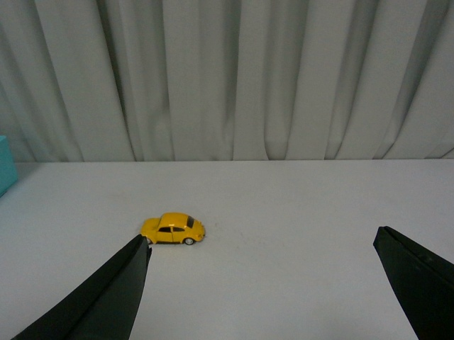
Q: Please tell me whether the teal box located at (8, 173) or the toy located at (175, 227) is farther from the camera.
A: Farther: the teal box
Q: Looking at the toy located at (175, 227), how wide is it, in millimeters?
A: Roughly 46 millimeters.
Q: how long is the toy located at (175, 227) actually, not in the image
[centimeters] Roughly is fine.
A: Best guess, 9 centimeters.
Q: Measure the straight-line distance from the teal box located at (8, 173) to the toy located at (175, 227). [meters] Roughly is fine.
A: 0.43 meters or so.
